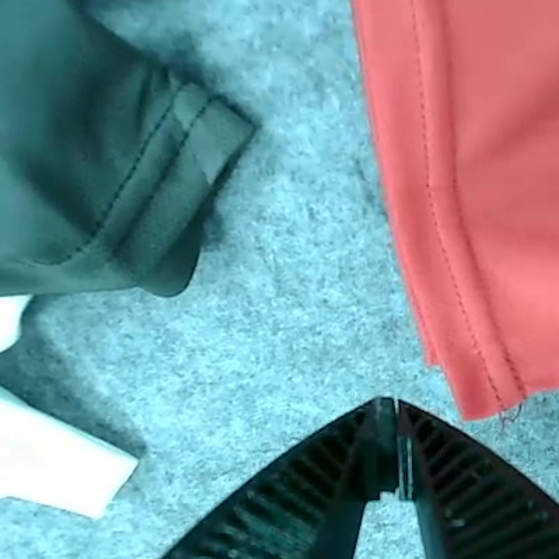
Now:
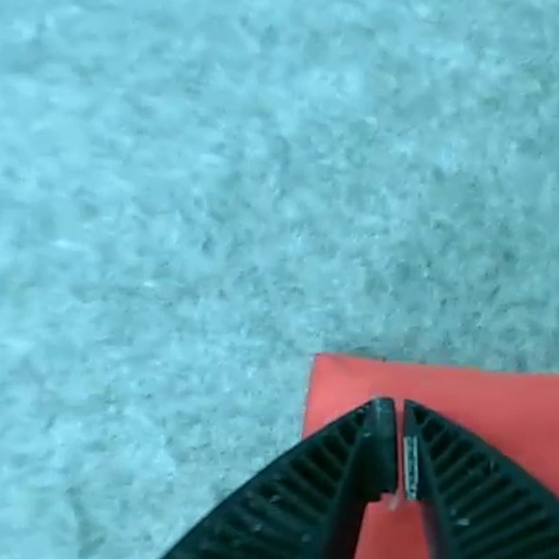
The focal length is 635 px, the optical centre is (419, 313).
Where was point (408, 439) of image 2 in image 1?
moved
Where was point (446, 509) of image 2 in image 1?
on the gripper
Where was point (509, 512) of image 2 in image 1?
on the gripper
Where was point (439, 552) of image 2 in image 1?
on the gripper
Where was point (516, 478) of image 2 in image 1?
on the gripper
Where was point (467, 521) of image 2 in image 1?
on the gripper
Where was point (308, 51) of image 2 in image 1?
out of view
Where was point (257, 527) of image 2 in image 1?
on the gripper
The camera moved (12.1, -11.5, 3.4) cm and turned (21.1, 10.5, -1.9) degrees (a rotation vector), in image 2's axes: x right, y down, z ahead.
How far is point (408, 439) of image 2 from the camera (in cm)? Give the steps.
Match in image 1: it moved, so can't triangulate
Depth: about 12.2 cm
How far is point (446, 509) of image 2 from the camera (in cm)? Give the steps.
Match in image 1: it moves with the camera, so can't triangulate
Depth: about 9.8 cm
